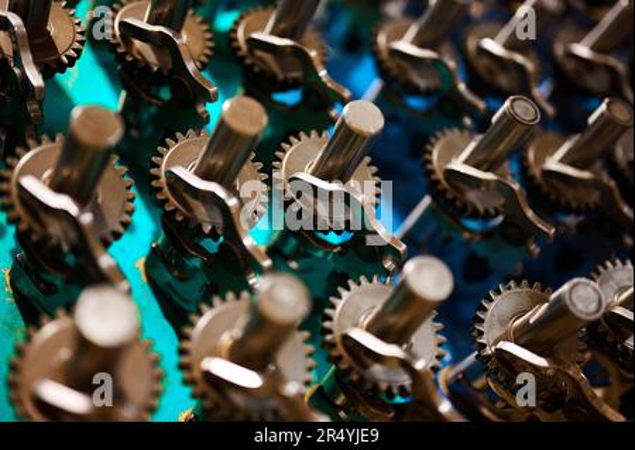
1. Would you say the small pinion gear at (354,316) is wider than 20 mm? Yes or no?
yes
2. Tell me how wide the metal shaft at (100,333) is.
12 mm
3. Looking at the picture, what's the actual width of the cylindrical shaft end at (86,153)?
11 mm
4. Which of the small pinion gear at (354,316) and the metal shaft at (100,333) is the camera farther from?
the small pinion gear
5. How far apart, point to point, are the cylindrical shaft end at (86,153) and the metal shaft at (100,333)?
46 mm
